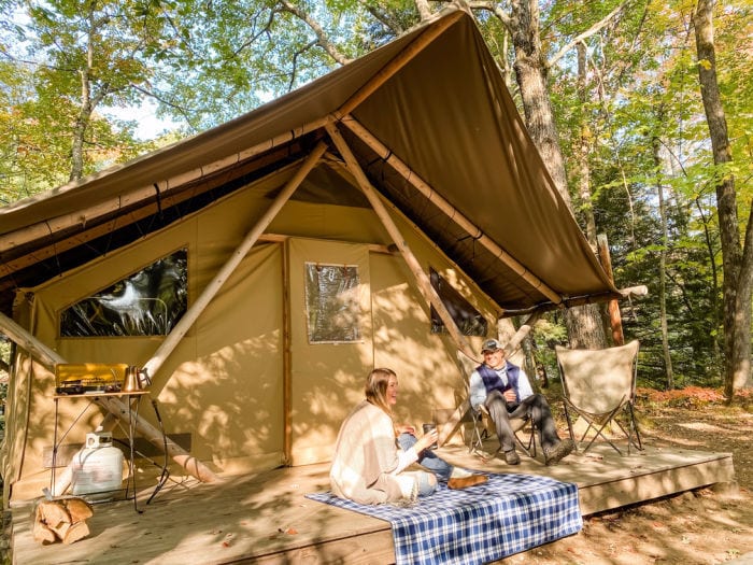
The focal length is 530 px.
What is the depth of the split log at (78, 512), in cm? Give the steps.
Edges: (65, 509), (92, 509)
Real span ≈ 12.5 cm
Apparent span = 92 - 65 = 27 px
Distance from the camera = focal length · real span / apparent span = 530 · 12.5 / 27 = 245.4 cm
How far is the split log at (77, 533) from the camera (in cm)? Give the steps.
Edges: (62, 541), (90, 529)
Real span ≈ 13.6 cm
Apparent span = √((90 - 62)² + (541 - 529)²) = 30 px
Distance from the camera = focal length · real span / apparent span = 530 · 13.6 / 30 = 240.3 cm
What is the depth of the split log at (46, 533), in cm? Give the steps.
Edges: (33, 522), (56, 542)
Real span ≈ 13.3 cm
Apparent span = √((56 - 33)² + (542 - 522)²) = 30 px
Distance from the camera = focal length · real span / apparent span = 530 · 13.3 / 30 = 235.0 cm
